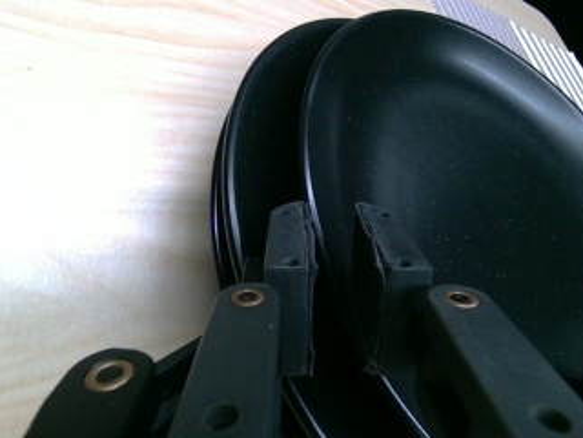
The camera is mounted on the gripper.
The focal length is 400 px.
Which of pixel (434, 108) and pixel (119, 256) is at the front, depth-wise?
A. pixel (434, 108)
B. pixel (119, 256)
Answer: B.
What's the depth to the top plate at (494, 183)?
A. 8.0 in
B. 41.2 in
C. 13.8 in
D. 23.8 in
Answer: A.
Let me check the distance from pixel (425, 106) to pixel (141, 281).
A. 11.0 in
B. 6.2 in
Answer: B.
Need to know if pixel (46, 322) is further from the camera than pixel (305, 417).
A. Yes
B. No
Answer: A.
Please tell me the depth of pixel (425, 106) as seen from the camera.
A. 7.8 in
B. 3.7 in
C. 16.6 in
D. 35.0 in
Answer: A.
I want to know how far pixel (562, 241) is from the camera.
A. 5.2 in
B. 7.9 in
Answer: B.
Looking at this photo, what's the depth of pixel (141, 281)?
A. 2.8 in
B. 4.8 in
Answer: B.
